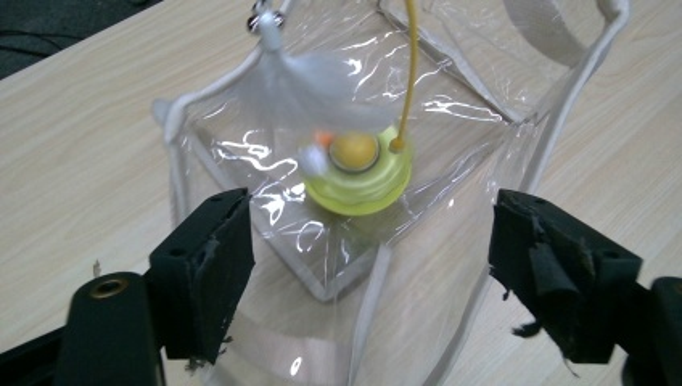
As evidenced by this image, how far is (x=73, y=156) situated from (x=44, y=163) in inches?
0.94

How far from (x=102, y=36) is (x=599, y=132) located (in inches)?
19.72

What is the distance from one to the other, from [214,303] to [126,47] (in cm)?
37.3

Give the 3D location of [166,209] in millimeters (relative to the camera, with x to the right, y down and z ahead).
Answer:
(-147, 14, 292)

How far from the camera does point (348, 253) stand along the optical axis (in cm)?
27.9

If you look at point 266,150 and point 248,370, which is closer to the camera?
point 248,370

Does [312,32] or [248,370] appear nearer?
[248,370]

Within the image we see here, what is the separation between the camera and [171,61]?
0.344m

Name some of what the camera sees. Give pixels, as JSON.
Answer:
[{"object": "thin yellow cord", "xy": [410, 73]}]

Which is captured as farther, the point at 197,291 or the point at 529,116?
the point at 529,116

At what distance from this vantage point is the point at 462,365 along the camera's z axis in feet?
0.851

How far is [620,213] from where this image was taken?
0.305 m

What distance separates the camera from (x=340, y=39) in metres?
0.357

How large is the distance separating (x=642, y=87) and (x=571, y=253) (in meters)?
0.401

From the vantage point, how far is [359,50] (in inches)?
13.87

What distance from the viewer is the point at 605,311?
6.7 cm

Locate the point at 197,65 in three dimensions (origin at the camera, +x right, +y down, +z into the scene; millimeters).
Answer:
(-142, -127, 343)

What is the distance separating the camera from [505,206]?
92mm
